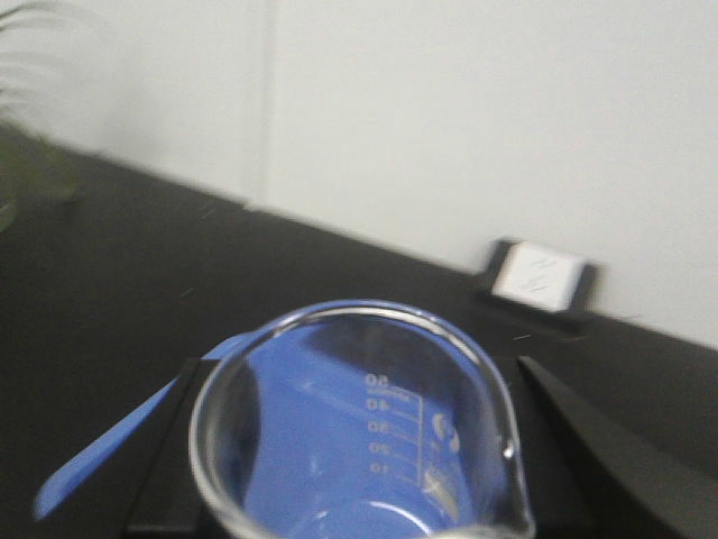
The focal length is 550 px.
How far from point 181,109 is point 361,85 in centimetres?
37.9

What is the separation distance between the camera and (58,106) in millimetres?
1178

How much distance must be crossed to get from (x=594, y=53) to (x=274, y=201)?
1.828 feet

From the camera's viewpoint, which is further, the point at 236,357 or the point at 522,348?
the point at 522,348

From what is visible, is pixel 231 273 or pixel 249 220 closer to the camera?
pixel 231 273

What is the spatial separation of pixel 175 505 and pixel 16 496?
451 mm

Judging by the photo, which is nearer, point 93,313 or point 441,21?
point 93,313

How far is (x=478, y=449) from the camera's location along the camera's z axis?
0.331ft

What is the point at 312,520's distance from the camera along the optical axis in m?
0.12

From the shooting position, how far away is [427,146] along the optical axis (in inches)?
32.09

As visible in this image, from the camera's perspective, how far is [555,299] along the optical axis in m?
0.72

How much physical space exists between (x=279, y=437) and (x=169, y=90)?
101.5 centimetres

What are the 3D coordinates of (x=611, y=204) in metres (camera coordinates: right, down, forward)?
(0.331, -0.060, 0.726)

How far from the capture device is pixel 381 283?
0.79 m

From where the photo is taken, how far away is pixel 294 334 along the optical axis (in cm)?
11.6

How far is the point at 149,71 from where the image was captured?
102.4cm

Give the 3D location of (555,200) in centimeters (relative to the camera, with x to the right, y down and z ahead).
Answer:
(27.0, -6.9, 75.7)

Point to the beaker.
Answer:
[370, 387]
